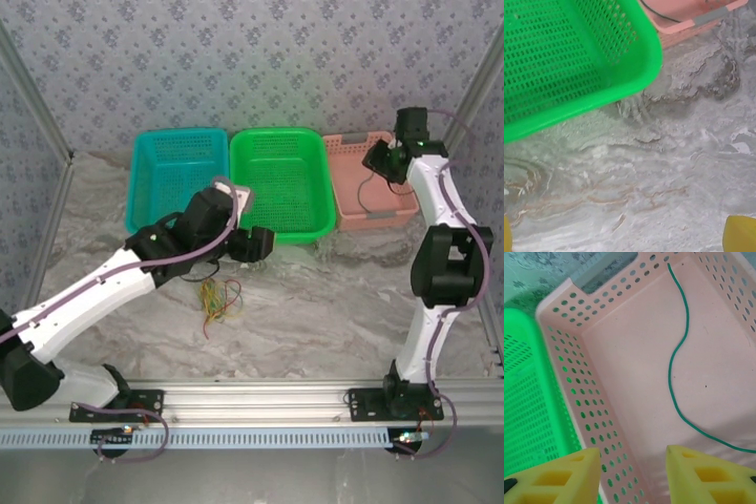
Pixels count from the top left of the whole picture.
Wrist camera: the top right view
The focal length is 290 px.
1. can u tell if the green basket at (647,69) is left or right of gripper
Right
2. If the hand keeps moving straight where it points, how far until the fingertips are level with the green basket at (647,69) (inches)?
9.9 inches
